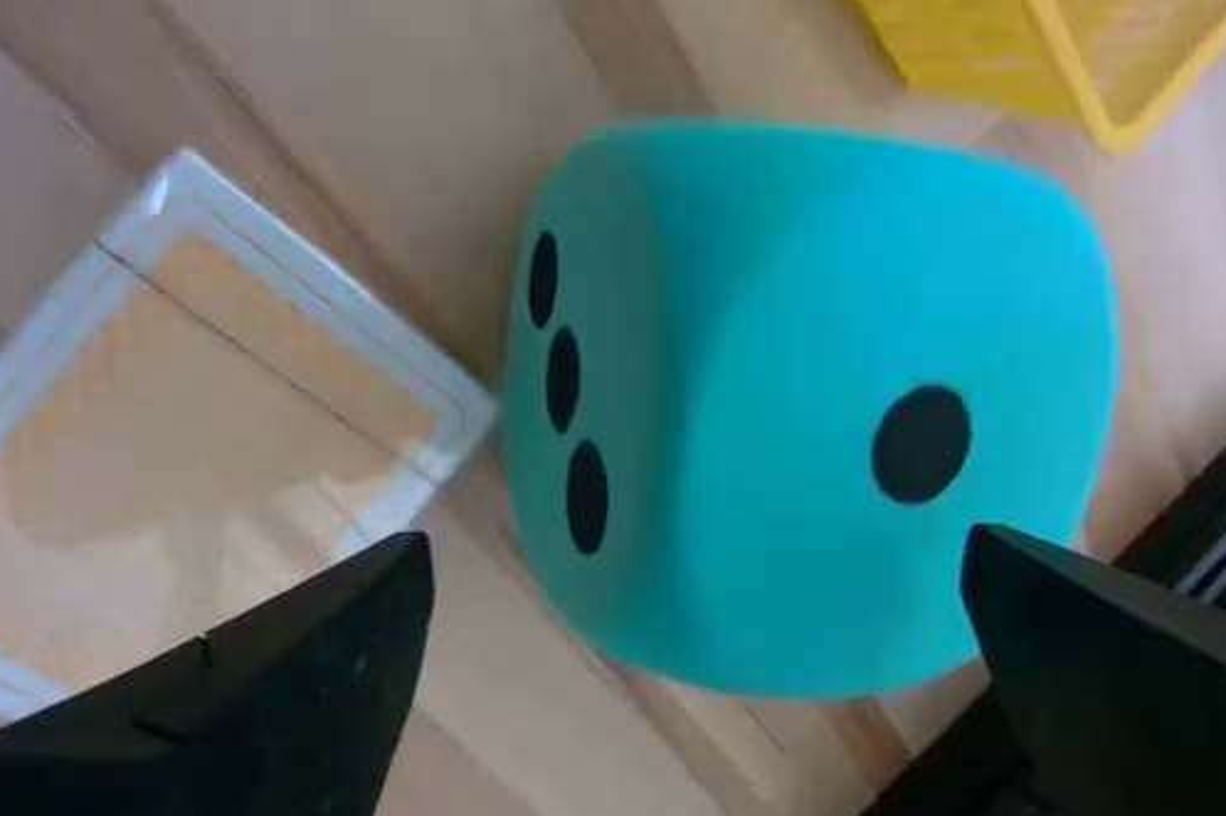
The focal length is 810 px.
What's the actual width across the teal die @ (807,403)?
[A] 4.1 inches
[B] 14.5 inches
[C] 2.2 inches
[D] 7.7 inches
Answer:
[A]
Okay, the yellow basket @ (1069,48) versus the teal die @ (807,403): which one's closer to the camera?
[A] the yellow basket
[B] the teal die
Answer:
[B]
